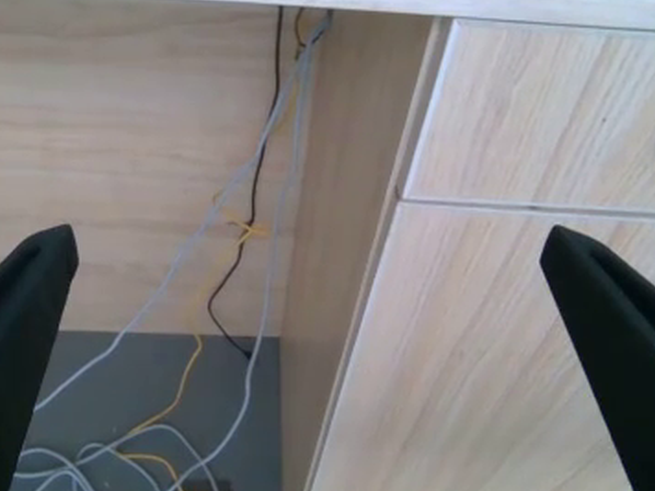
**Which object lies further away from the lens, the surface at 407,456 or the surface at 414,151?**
the surface at 407,456

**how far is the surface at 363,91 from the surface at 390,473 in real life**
approx. 46.1 centimeters

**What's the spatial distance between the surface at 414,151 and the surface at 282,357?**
approx. 89.0 centimeters

